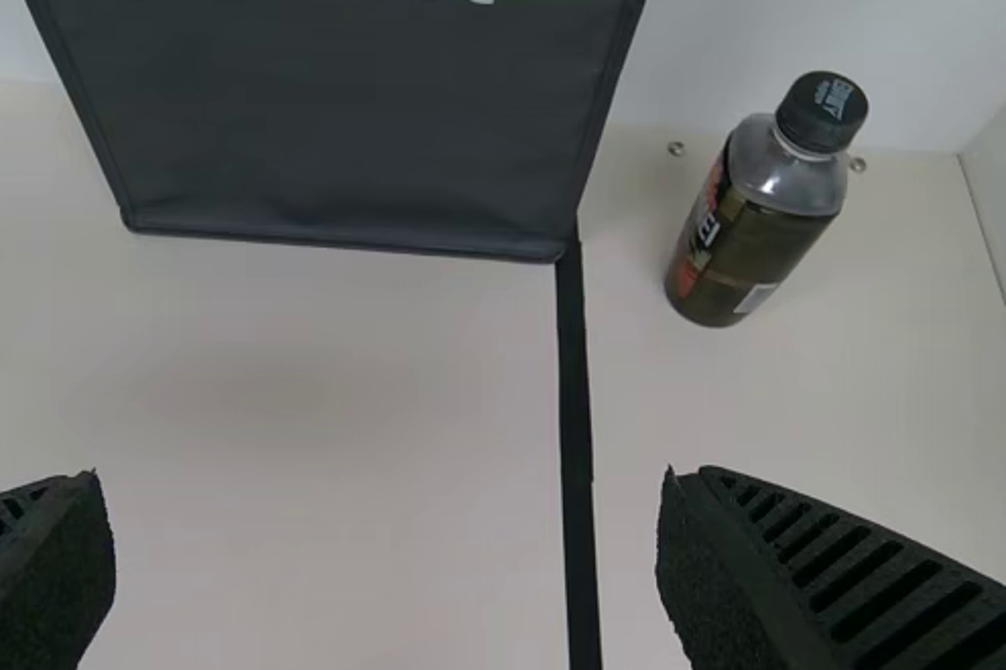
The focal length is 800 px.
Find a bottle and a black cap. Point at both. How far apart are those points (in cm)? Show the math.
Bottle: at (777, 183), depth ~ 42.3 cm
Black cap: at (822, 112), depth ~ 39.4 cm
Gap in the image plane ~ 2.9 cm
Depth gap = 42.3 - 39.4 = 2.9 cm
Straight-line distance = sqrt(gap in the image plane**2 + depth gap**2) = sqrt(2.9**2 + 2.9**2) = 4.1 cm
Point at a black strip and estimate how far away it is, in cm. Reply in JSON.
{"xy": [570, 279], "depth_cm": 53.9}
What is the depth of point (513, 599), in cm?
44.0
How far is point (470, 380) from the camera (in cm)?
49.8
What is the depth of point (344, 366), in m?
0.496
